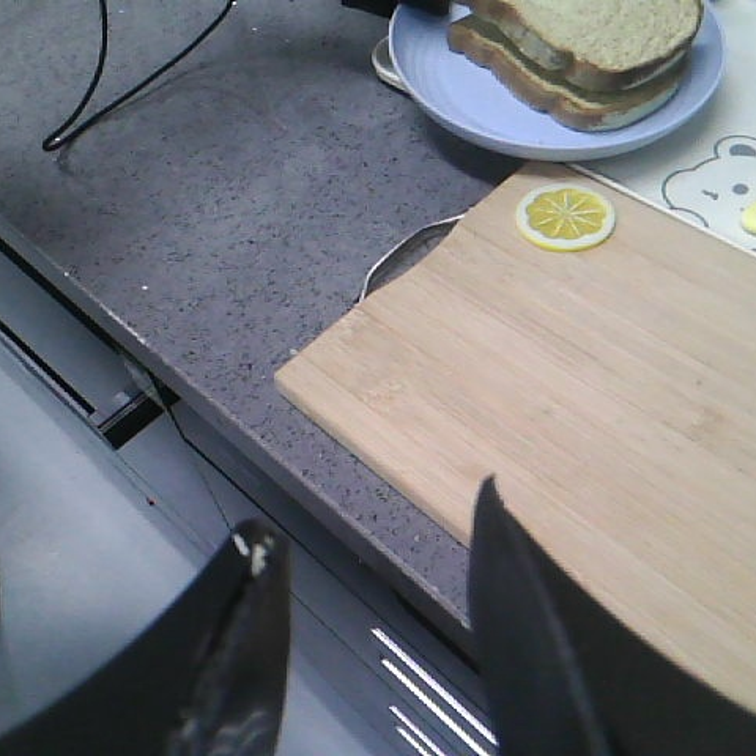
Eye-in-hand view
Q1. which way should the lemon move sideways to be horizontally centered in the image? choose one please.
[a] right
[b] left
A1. b

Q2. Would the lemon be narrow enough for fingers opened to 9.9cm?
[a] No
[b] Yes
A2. b

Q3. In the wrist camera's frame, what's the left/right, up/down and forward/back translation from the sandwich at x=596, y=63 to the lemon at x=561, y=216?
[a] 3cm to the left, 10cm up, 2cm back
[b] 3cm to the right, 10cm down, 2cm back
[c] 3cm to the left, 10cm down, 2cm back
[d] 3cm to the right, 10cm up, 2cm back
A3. c

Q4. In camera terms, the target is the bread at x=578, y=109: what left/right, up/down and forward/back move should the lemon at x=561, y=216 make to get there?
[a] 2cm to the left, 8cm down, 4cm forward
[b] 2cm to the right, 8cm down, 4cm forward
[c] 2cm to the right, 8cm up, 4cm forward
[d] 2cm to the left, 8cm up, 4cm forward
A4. c

